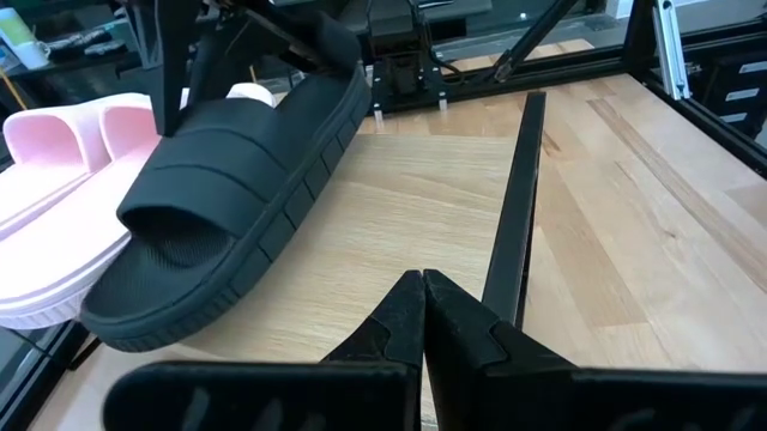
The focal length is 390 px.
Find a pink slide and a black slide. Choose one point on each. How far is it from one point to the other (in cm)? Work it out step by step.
Pink slide: pixel (60, 252), depth ≈ 21.2 cm
Black slide: pixel (222, 195), depth ≈ 18.0 cm
Difference across the image ≈ 10.8 cm
Depth difference = 21.2 - 18.0 = 3.2 cm
Straight-line distance = √(difference across the image² + depth difference²) = √(10.8² + 3.2²) = 11.3 cm
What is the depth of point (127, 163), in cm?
27.2
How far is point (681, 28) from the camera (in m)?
0.627
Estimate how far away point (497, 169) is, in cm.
24.9
